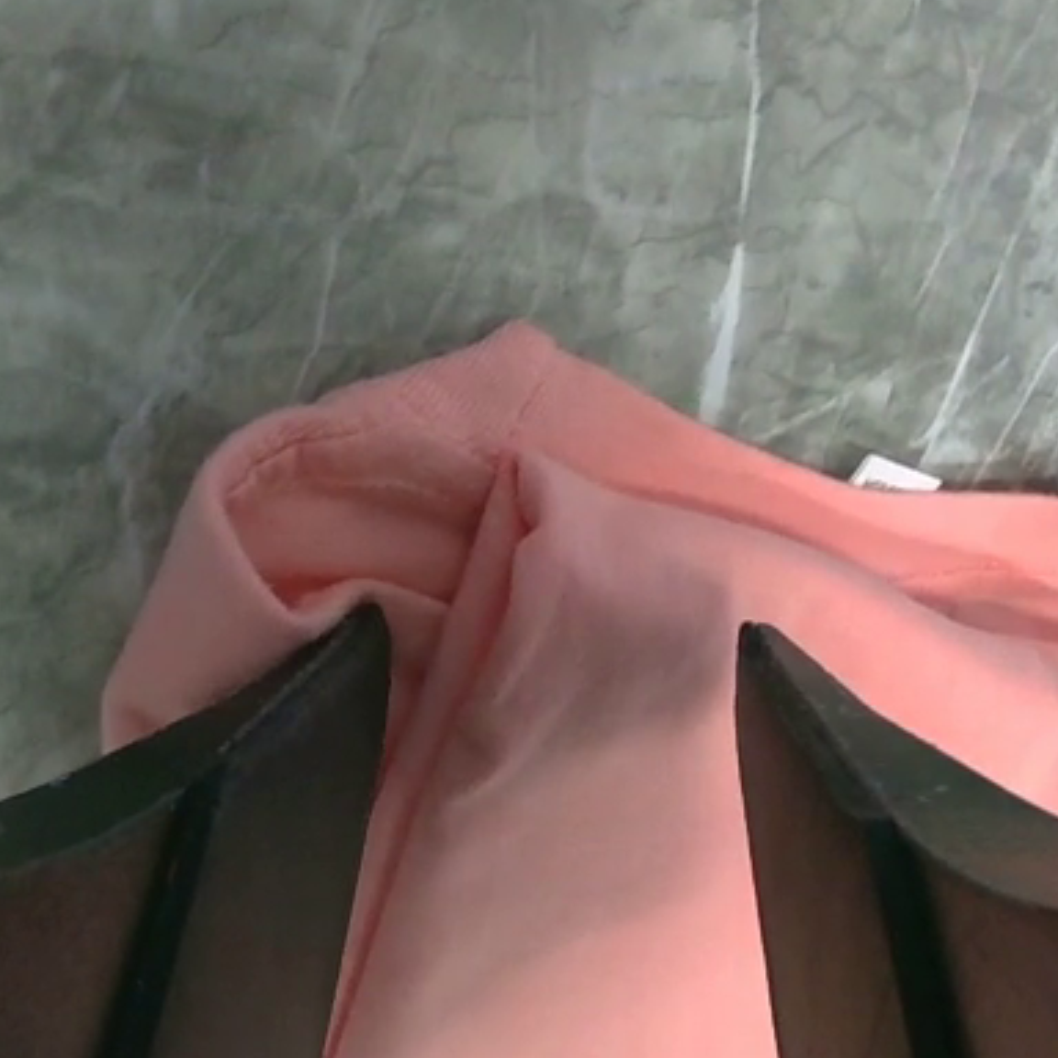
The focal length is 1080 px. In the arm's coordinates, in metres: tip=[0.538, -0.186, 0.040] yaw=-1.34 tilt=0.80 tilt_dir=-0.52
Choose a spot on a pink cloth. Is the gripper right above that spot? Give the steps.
Pink cloth: at (555, 1004)
Going straight down, the gripper lands at: (549, 635)
Error right in the image ≈ 0.000 m
Error up in the image ≈ -0.065 m
Image right, in the arm's axes = (cos(yaw), sin(yaw)) = (cos(-1.34), sin(-1.34)) = (0.229, -0.973)
Image up, in the arm's axes = (-sin(yaw), cos(yaw)) = (0.973, 0.229)
Move = error right × image right + error up × image up = 0.000 × (0.229, -0.973) + (-0.065) × (0.973, 0.229) = (-0.063, -0.015) m
Target = tip + move = (0.538, -0.186) + (-0.063, -0.015) = (0.475, -0.201) m
Length of the move = √((-0.063)² + (-0.015)²) = 0.065 m
Lined up (within 0.02 m)? 0.065 ≥ 0.02, so no
